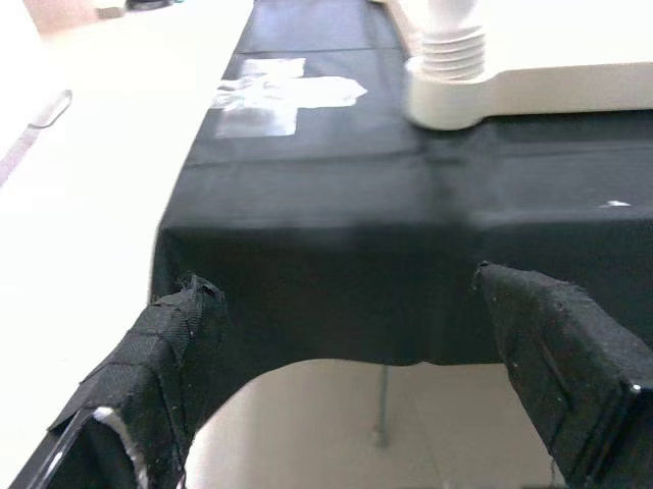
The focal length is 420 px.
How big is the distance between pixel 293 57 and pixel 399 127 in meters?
0.16

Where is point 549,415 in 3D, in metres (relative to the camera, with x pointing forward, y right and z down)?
(0.076, 0.040, 0.030)

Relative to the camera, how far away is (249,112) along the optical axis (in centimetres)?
31.6

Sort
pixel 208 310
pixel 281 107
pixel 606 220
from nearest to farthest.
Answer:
pixel 208 310, pixel 606 220, pixel 281 107

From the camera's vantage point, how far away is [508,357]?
0.294ft

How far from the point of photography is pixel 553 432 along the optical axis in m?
0.07

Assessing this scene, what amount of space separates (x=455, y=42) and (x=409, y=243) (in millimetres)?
146

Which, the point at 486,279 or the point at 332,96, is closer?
the point at 486,279

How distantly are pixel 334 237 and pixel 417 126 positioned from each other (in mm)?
118

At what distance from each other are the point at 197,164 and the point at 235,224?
7.0cm

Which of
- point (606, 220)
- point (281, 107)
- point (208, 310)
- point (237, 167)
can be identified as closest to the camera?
point (208, 310)

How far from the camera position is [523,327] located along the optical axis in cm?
8.3

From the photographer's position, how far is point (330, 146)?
27.7 cm

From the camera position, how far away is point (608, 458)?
0.213 ft

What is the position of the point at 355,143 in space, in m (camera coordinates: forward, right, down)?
(0.278, 0.016, -0.072)

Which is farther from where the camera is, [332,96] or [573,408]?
[332,96]

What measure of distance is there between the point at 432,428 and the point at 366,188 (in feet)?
2.25

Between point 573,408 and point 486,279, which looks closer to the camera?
point 573,408

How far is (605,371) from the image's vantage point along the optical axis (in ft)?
0.21

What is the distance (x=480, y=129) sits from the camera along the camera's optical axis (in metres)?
0.28

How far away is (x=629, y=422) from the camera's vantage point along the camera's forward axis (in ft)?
0.20

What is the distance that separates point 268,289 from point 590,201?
0.18m

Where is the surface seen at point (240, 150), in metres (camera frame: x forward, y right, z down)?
(0.278, -0.061, -0.067)
